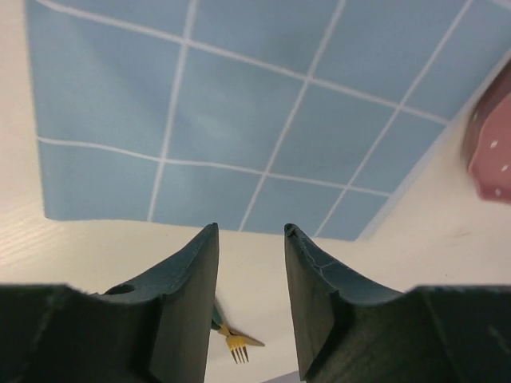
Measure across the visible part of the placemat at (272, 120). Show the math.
Actual size ≈ 31.0 cm
Edges: (37, 120), (453, 120)
Size in the image = 453 − 37 = 416 px
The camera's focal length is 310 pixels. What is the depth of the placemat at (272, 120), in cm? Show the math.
Distance from the camera = focal length × actual size / size in the image = 310 × 31.0 / 416 = 23.1 cm
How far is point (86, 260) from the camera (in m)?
0.285
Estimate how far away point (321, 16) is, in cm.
18.7
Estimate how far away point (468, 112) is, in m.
0.257
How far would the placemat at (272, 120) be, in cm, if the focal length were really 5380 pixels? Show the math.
Distance from the camera = focal length × actual size / size in the image = 5380 × 31.0 / 416 = 400.9 cm
